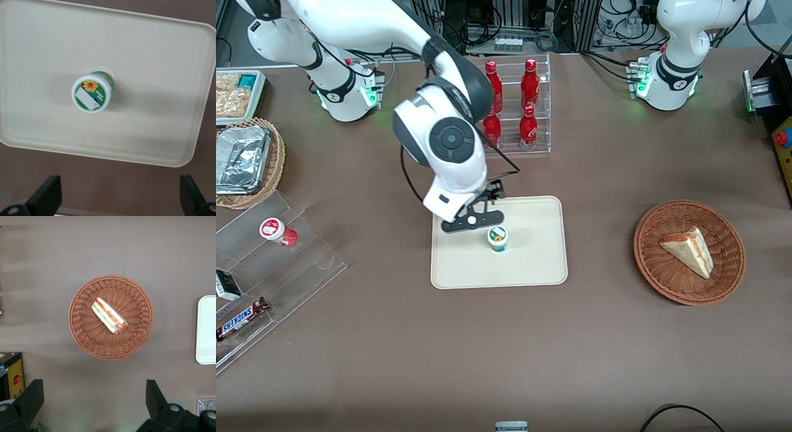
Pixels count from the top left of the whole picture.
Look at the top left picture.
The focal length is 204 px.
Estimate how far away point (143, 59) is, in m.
0.353
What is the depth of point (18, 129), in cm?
38.9
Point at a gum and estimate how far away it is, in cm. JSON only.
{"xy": [91, 93], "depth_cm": 28.3}
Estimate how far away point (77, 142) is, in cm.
39.6
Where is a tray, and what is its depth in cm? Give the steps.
Position in the image: (163, 59)
Opposite edges: (84, 155), (106, 8)
Size in pixels = √((106 − 84)² + (155 − 8)²) = 149 px
True size ≈ 27.3 cm
Depth = focal length × true size / size in pixels = 204 × 27.3 / 149 = 37.4 cm
